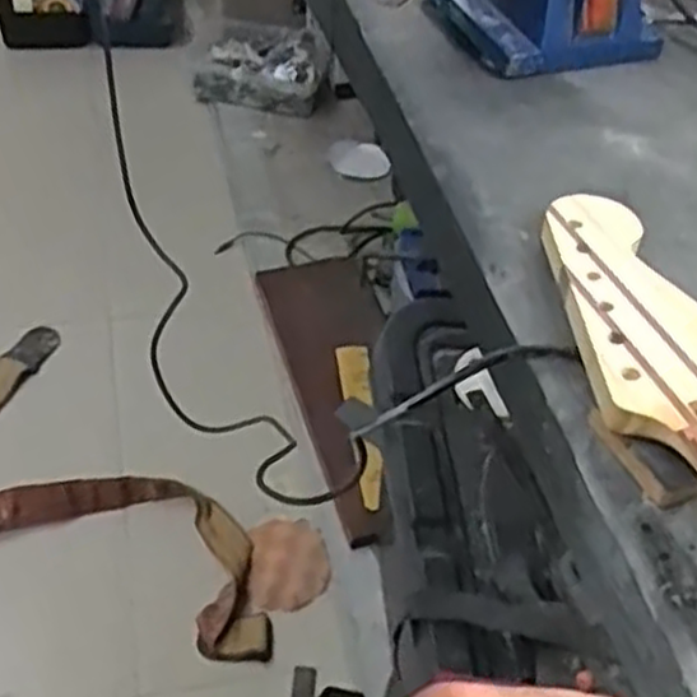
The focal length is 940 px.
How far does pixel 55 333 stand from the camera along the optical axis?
57.00 inches

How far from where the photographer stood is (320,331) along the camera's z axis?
143.7 cm

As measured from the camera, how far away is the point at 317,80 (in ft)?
6.227

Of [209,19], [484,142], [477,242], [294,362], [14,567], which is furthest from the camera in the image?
[209,19]

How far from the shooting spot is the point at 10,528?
1.213 m

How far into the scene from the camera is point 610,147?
606mm

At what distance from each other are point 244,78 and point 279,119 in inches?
4.28

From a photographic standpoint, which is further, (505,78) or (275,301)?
(275,301)

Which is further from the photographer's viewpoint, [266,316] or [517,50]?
[266,316]

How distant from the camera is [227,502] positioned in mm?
1261

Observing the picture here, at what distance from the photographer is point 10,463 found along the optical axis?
124.6 centimetres

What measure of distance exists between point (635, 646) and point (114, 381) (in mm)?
1068

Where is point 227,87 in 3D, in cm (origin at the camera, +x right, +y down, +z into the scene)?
(-24.6, -53.1, 189.1)

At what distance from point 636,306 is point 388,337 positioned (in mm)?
510

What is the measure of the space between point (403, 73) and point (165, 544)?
0.767 metres

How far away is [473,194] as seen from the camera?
55.2 cm

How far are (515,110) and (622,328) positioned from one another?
0.228m

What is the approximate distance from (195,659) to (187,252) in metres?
0.846

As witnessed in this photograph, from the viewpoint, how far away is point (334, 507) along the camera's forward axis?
4.133 feet

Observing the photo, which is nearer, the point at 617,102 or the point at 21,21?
the point at 617,102

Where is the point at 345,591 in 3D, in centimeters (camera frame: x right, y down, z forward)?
(-0.3, 30.5, 119.8)

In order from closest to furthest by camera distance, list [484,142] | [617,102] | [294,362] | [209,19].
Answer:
[484,142]
[617,102]
[294,362]
[209,19]

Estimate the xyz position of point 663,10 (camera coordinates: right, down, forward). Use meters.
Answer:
(0.250, -0.269, 0.736)
